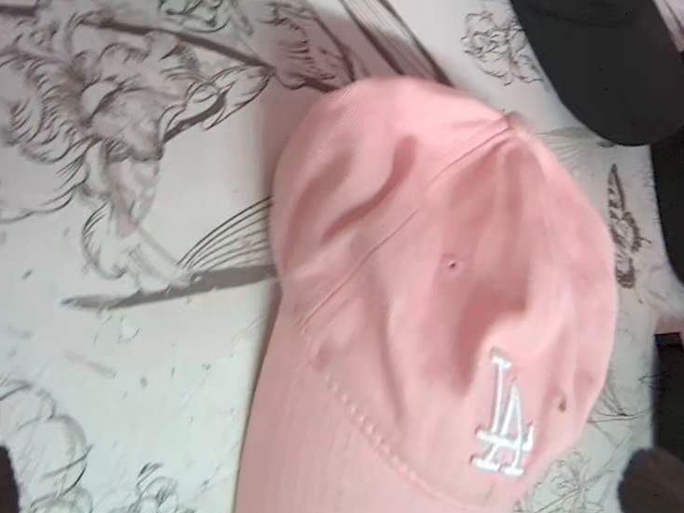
Query: Distance from camera to point column 528, row 311: does it exceed 300 millimetres? Return a boolean.
Result: false
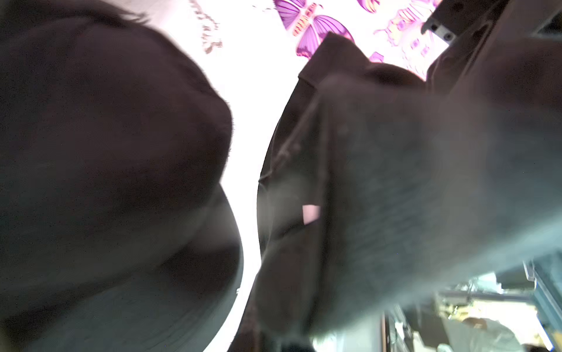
Query: Distance from camera to point column 240, row 90: does it exceed 100 millimetres? Return a boolean.
Result: true
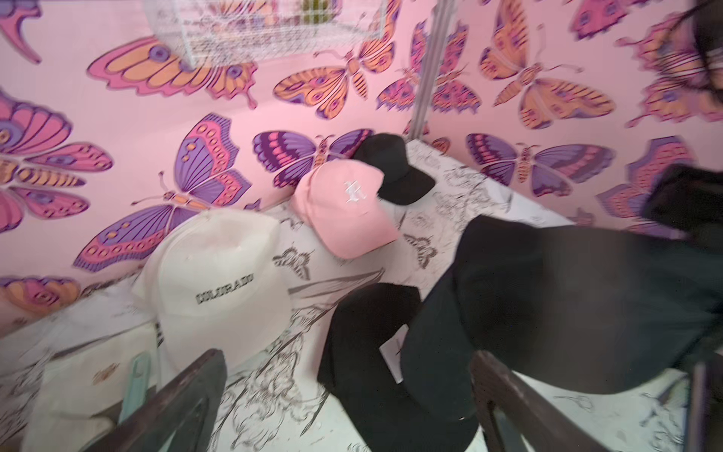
Query: Distance from camera to point column 197, row 26: does it exceed 200 millimetres? Return a boolean.
Result: true
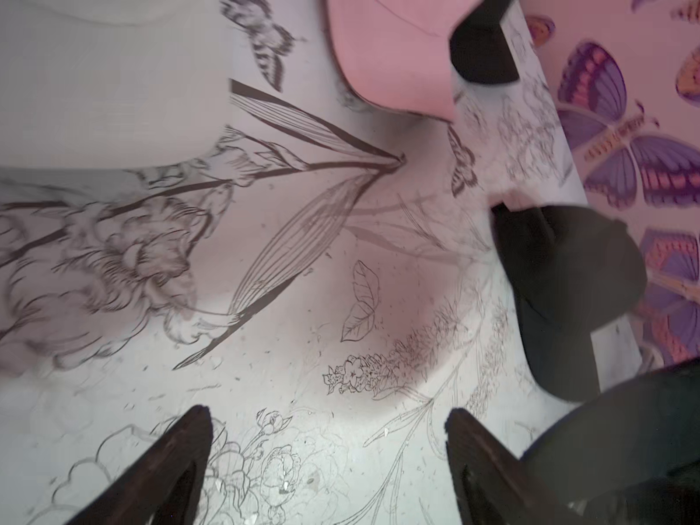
Query: Distance from camera to point column 244, row 435: does it exceed 300 millimetres? Return a boolean.
Result: false
